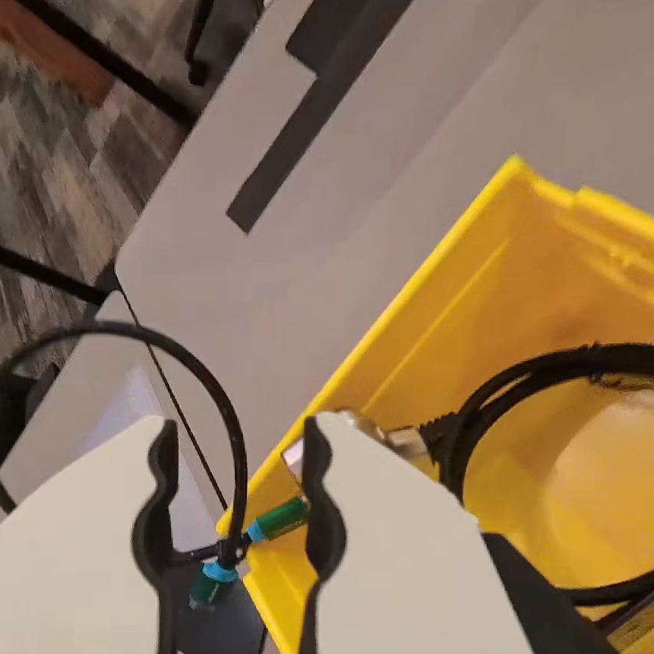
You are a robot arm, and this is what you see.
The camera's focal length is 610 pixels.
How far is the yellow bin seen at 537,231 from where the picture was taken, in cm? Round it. It's 29 cm away.
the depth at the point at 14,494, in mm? Close to 701 mm.
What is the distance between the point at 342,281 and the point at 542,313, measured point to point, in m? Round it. ~0.17 m
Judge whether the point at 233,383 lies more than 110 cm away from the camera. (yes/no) No
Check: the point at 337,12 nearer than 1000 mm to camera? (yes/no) Yes
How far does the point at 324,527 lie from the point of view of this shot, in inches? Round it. Close to 4 in.
